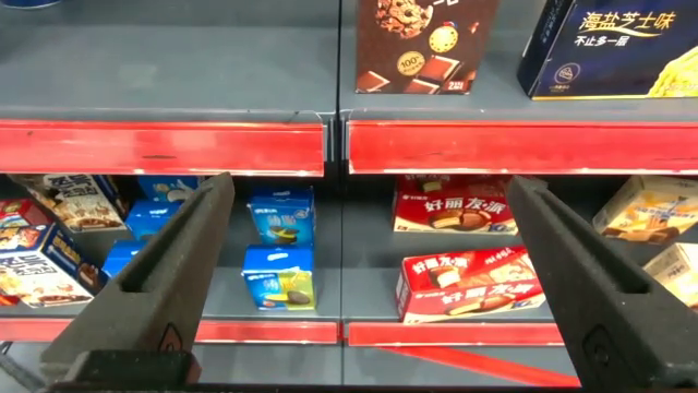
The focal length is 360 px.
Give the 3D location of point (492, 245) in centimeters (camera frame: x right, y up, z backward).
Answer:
(27.2, -9.2, -66.7)

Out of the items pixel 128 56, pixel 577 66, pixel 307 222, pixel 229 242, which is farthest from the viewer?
pixel 229 242

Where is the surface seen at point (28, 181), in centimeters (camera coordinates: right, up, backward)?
(-53.3, 2.4, -59.3)

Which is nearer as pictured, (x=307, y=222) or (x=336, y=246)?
(x=307, y=222)

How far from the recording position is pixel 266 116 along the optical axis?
26.9cm

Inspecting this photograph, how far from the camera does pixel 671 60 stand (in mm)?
255

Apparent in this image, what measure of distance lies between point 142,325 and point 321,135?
215mm

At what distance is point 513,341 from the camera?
599 millimetres

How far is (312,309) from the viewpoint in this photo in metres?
0.597

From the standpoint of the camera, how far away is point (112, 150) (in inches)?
10.93

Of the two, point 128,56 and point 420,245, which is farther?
point 420,245

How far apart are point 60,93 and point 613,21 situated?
0.411 metres

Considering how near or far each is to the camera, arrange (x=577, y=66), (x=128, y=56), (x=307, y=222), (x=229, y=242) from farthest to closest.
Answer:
(x=229, y=242) → (x=307, y=222) → (x=128, y=56) → (x=577, y=66)

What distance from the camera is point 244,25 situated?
36.1 cm

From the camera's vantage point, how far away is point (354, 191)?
2.452 feet

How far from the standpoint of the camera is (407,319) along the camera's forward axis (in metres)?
0.565

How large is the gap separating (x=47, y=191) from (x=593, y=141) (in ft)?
2.568

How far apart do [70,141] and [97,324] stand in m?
0.273

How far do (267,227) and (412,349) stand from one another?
33.5 cm

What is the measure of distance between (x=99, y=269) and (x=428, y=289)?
0.545m

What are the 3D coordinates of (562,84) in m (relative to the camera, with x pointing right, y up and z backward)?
(0.163, 0.085, -0.269)

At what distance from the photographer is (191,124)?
26.8 cm

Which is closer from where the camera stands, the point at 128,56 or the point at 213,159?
the point at 213,159
